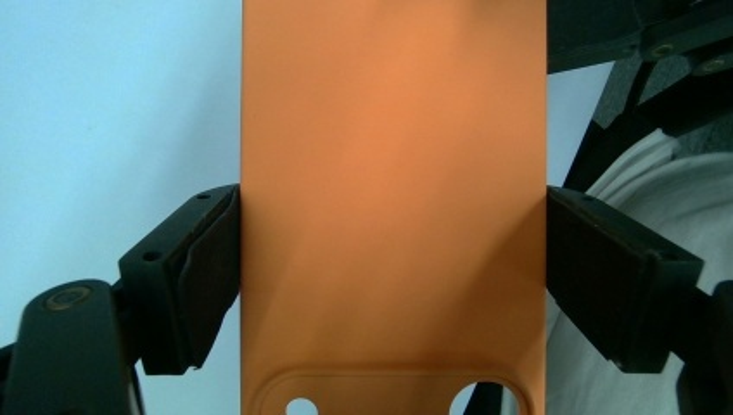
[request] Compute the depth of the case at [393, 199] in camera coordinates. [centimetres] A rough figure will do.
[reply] ~8 centimetres
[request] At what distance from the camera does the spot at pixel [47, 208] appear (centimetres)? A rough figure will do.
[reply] ~20 centimetres
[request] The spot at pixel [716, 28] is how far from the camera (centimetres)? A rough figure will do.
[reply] ~10 centimetres
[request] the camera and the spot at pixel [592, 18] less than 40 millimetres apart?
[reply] No
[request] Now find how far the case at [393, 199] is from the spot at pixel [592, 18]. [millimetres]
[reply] ~79 millimetres
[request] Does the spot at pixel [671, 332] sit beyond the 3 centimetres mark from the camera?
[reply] Yes
